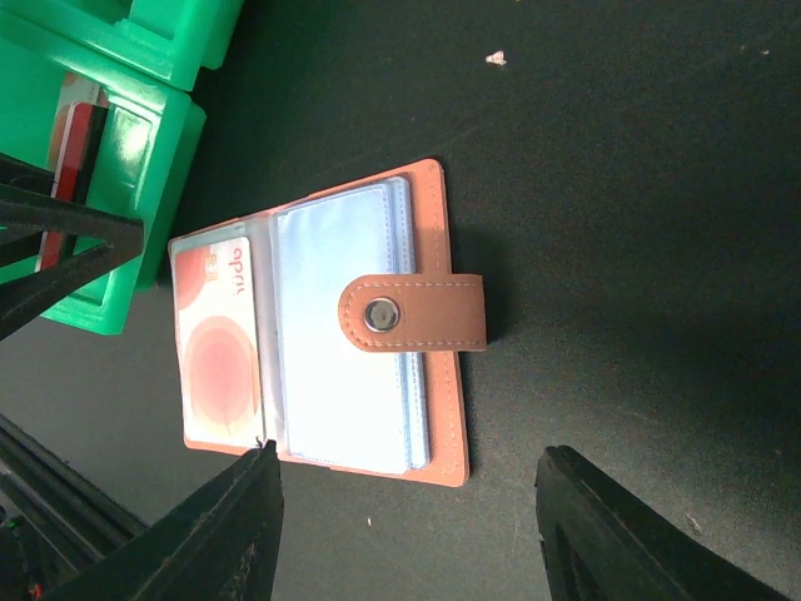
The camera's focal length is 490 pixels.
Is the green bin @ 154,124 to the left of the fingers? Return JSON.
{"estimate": true}
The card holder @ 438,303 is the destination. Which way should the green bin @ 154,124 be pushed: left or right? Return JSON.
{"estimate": "right"}
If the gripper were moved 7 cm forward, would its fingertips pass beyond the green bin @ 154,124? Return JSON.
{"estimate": false}
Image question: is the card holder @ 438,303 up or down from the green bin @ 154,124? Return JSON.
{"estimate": "down"}
